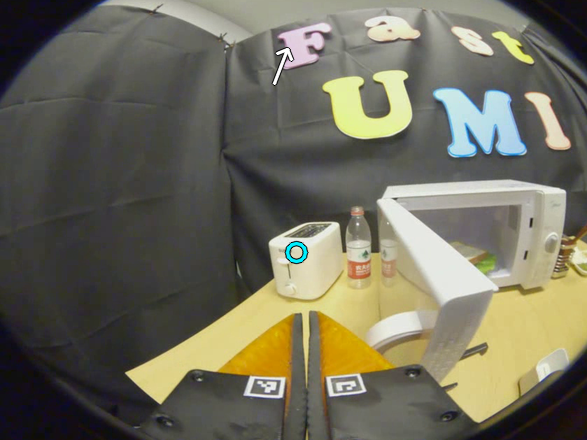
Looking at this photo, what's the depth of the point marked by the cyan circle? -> 50.5 cm, roughly.
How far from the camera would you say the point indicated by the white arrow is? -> Roughly 82.4 cm from the viewpoint.
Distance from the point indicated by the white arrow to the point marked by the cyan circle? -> Best guess: 111.7 cm.
